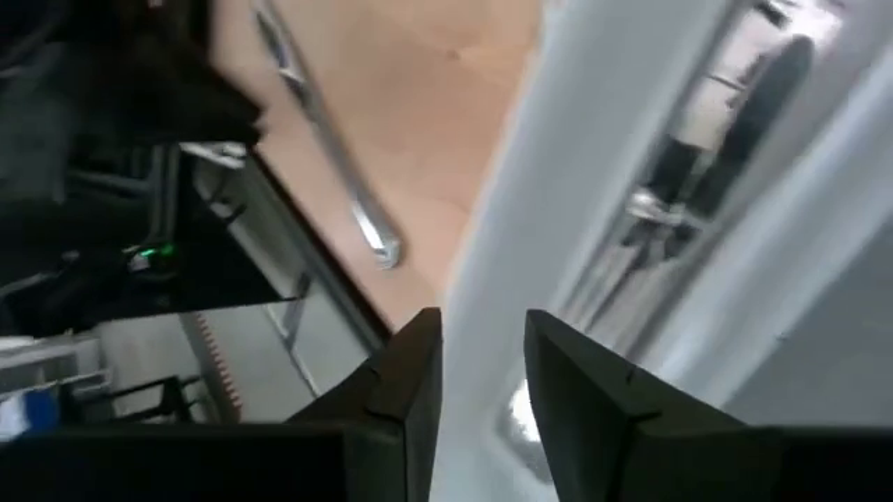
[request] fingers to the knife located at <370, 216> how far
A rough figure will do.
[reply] 6 inches, roughly.
